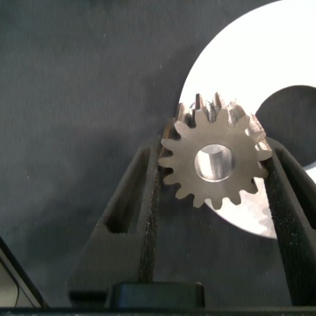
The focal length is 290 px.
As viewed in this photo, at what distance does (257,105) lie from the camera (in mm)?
157

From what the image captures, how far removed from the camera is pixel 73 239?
21.0cm

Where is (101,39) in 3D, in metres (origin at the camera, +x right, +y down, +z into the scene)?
(-0.033, -0.069, 0.170)

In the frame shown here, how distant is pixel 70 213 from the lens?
205mm

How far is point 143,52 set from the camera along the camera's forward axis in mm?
167

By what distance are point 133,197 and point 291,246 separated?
51 millimetres

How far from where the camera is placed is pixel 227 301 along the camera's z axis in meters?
0.199

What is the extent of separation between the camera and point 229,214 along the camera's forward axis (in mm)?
176

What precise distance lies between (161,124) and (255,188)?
3.29 inches

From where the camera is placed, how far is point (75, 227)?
0.208 m

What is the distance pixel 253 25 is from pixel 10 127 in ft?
0.533

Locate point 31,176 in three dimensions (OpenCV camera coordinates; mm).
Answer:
(-86, 13, 202)

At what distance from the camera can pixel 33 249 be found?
0.218 meters

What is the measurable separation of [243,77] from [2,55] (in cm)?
14.7

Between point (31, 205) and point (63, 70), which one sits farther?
point (31, 205)

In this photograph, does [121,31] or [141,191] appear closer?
[141,191]

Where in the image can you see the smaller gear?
(212, 164)

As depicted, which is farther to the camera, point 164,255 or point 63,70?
point 164,255
